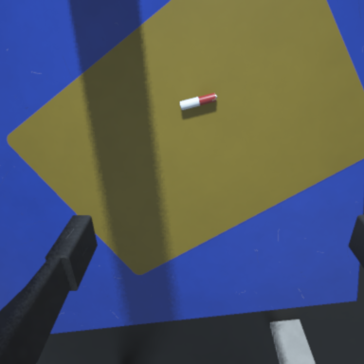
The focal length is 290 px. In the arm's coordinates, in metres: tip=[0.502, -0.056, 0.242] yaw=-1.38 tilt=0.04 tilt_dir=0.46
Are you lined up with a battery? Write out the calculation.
Battery: pixel (198, 101)
Going straight down, the gripper lands at: (206, 103)
Error right in the picture ≈ -0.010 m
Error up in the picture ≈ 0.003 m
Picture right, in the arm's axes = (cos(yaw), sin(yaw)) = (cos(-1.38), sin(-1.38)) = (0.190, -0.982)
Picture up, in the arm's axes = (-sin(yaw), cos(yaw)) = (0.982, 0.190)
Move = error right · picture right + error up · picture up = -0.010 · (0.190, -0.982) + 0.003 · (0.982, 0.190) = (0.001, 0.010) m
Goal = tip + move = (0.502, -0.056) + (0.001, 0.010) = (0.503, -0.046) m
Length of the move = √(0.001² + 0.010²) = 0.010 m
Lined up (within 0.02 m)? 0.010 < 0.02, so yes
